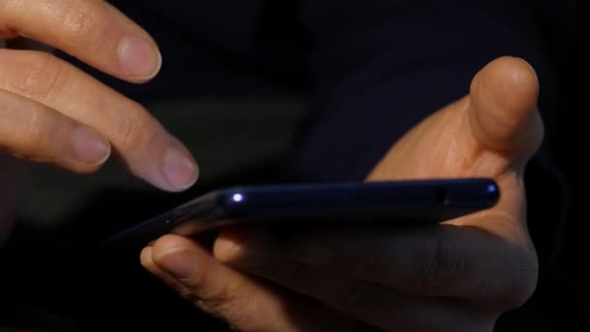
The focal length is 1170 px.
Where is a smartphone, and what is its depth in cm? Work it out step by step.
Position in the image: (321, 205)
Opposite edges: (106, 240), (499, 193)
Apparent size = √((499 - 106)² + (240 - 193)²) = 396 px
Physical size ≈ 10.6 cm
Distance = focal length × physical size / apparent size = 1170 × 10.6 / 396 = 31.3 cm
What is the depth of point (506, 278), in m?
0.391
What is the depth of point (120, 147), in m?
0.414
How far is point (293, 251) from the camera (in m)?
0.331
